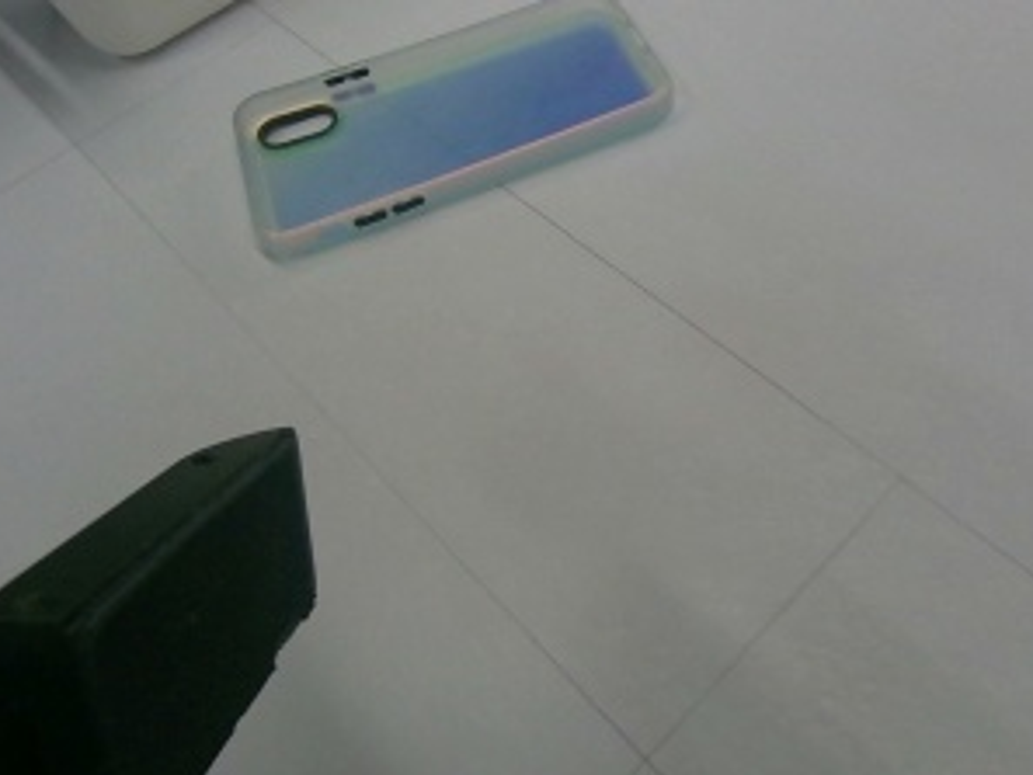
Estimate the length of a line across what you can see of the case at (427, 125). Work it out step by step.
Physical span ≈ 15.4 cm
Endpoints: (245, 187), (651, 50)
Apparent span = √((651 − 245)² + (187 − 50)²) = 428 px
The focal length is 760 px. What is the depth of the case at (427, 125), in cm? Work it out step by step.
Distance = focal length × physical span / apparent span = 760 × 15.4 / 428 = 27.3 cm
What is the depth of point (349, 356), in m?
0.228
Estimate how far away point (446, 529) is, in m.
0.199
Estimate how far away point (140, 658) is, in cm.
6.1
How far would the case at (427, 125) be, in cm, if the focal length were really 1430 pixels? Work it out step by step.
Distance = focal length × physical span / apparent span = 1430 × 15.4 / 428 = 51.5 cm
